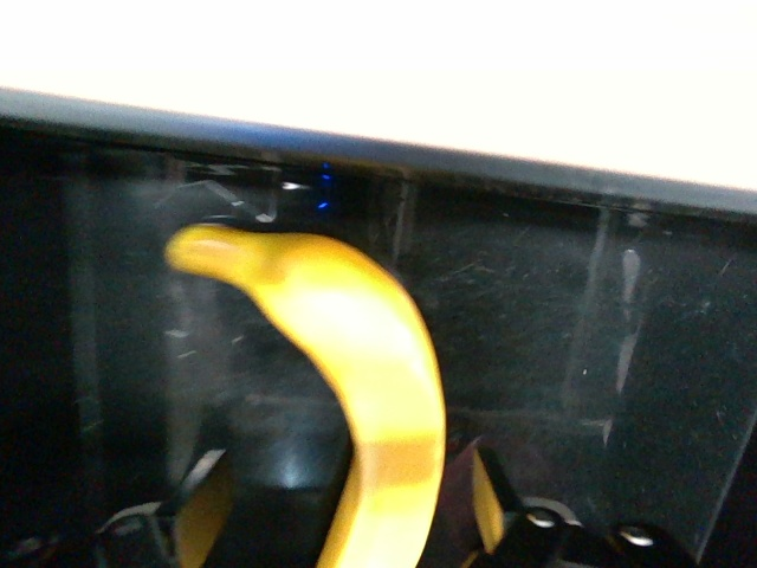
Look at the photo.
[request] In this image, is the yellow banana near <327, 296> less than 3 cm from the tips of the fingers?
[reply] no
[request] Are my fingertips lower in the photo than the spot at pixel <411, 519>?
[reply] no
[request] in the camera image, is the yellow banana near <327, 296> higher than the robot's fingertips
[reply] yes
